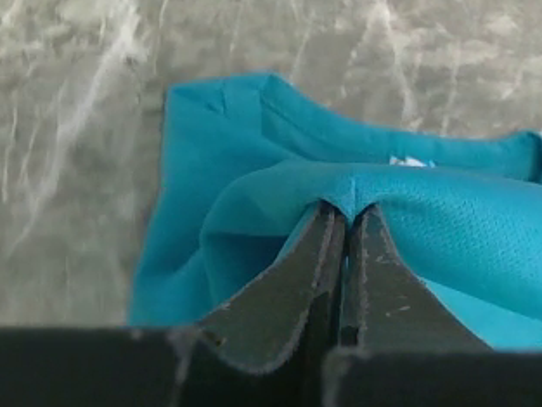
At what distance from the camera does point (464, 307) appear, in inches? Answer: 7.2 inches
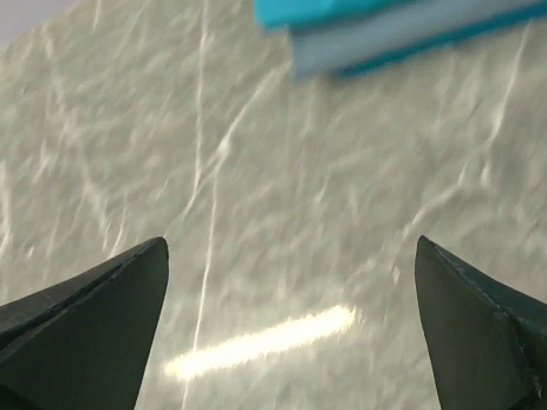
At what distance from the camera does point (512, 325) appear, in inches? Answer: 3.1 inches
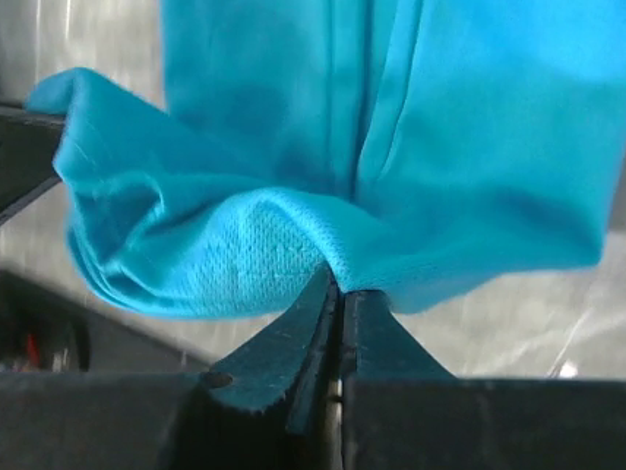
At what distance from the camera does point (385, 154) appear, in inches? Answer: 9.0 inches
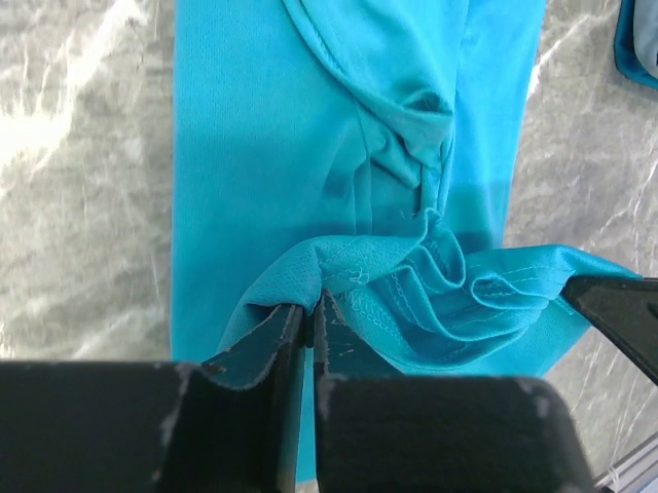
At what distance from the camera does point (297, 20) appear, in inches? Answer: 7.2 inches
